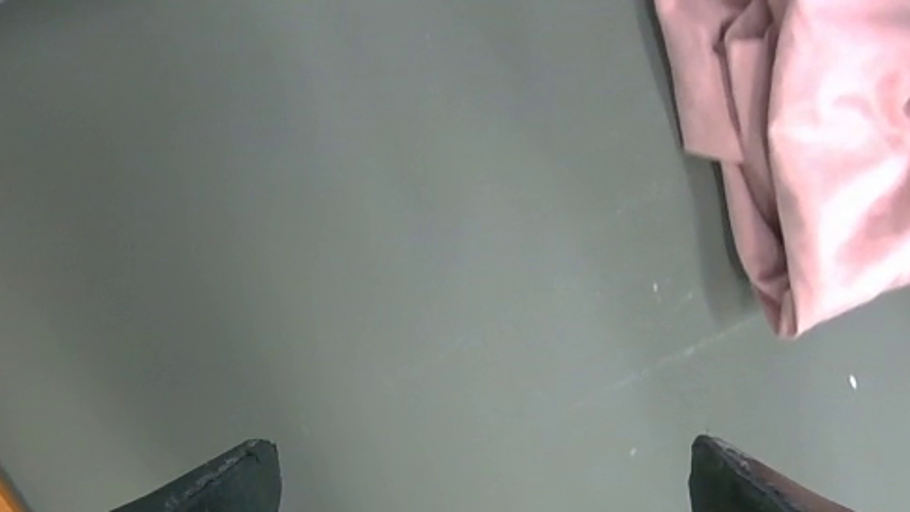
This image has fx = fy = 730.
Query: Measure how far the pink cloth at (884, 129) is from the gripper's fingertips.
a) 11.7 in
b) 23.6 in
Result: a) 11.7 in
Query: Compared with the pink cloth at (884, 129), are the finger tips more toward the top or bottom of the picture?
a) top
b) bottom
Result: b) bottom
